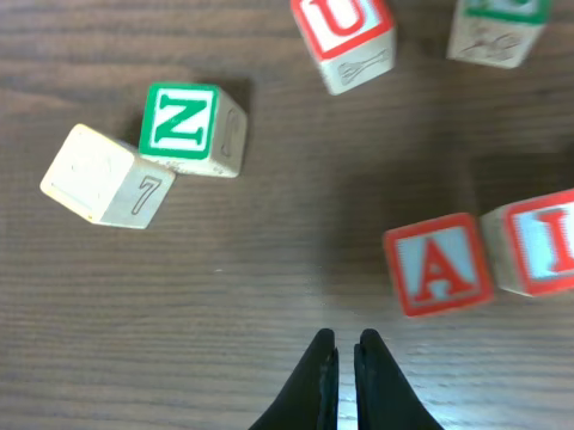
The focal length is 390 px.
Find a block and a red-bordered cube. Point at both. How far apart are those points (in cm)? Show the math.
Block: at (105, 184), depth: about 14.6 cm
Red-bordered cube: at (547, 233), depth: about 12.4 cm
Gap across the image: about 15.6 cm
Depth gap = 14.6 - 12.4 = 2.2 cm
Total distance = sqrt(gap across the image^2 + depth gap^2) = sqrt(15.6^2 + 2.2^2) = 15.8 cm
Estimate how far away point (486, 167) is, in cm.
15.9
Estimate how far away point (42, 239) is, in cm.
18.1
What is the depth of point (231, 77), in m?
0.177
